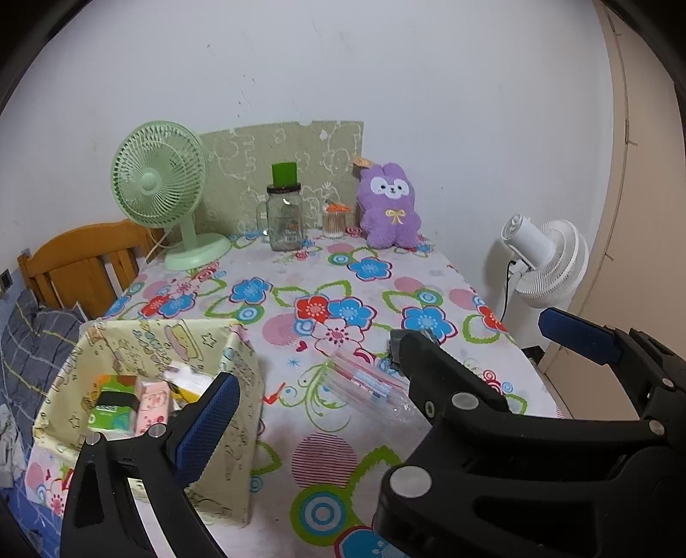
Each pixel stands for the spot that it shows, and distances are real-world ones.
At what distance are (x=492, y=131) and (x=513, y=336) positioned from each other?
91.7 cm

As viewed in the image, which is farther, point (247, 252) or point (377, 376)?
point (247, 252)

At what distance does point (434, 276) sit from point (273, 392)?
1.164ft

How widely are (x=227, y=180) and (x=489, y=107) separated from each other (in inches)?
29.56

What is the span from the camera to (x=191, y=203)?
418 mm

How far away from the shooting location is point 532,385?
260mm

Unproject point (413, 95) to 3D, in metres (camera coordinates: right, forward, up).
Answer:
(0.169, 0.501, 0.515)

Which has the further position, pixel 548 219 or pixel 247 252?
pixel 548 219

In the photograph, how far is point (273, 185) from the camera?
502 mm

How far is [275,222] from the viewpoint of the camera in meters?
0.514

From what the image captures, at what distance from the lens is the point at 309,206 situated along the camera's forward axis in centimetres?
64.9

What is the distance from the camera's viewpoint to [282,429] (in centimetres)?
22.9

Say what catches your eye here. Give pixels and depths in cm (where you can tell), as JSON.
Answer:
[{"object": "green desk fan", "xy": [165, 201], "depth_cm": 37.9}, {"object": "white fan", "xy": [545, 257], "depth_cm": 57.9}, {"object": "purple plush rabbit", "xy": [389, 207], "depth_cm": 54.5}, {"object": "wooden bed headboard", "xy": [81, 262]}, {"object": "small toothpick jar", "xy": [335, 219], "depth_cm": 59.0}, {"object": "flowered table", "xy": [299, 274], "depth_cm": 47.2}]

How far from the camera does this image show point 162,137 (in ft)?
1.020

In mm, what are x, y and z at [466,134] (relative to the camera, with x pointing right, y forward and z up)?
(332, 566, 457)

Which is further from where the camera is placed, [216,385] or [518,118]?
[518,118]

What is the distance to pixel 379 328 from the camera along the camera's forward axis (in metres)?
0.354

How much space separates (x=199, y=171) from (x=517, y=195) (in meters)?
0.882
